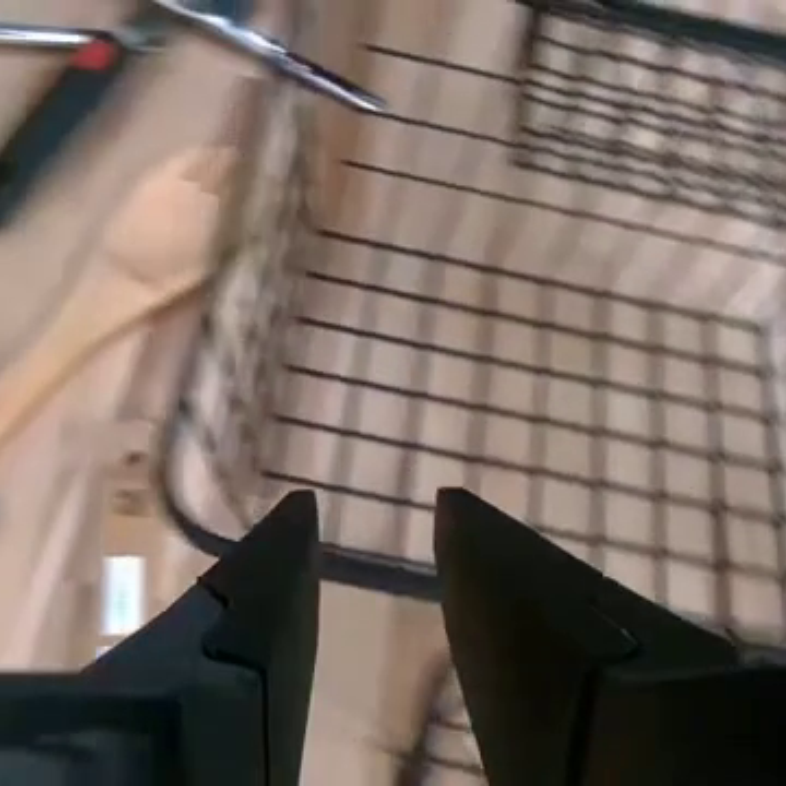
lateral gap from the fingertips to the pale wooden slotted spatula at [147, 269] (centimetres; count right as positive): -8.9
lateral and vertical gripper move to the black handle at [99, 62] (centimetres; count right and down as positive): (-11.9, -8.6)
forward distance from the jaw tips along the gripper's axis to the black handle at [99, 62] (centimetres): 28.1
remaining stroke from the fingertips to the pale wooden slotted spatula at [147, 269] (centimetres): 22.4
